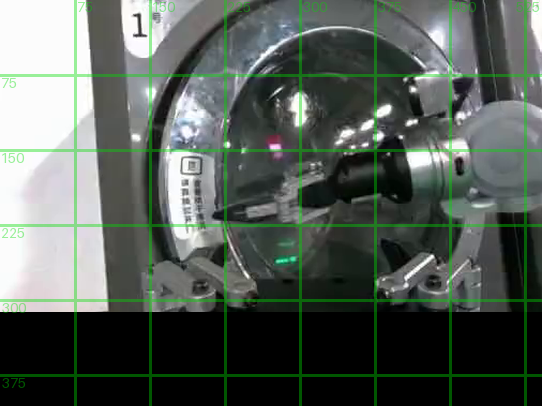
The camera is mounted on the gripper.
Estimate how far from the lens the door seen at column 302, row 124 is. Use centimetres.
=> Approx. 52.7cm
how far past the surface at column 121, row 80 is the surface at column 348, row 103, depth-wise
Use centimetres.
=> Approx. 10.7cm
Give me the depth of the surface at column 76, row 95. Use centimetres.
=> Approx. 95.1cm
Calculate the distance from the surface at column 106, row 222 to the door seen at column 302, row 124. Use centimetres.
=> Approx. 29.0cm
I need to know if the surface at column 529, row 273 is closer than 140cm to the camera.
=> Yes
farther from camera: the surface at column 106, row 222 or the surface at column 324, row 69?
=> The surface at column 324, row 69
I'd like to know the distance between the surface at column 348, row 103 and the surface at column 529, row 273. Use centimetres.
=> Approx. 54.2cm
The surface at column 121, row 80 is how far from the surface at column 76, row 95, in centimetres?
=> Approx. 60.6cm
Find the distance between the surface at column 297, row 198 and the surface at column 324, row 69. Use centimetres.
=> Approx. 26.5cm
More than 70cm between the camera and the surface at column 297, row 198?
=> No
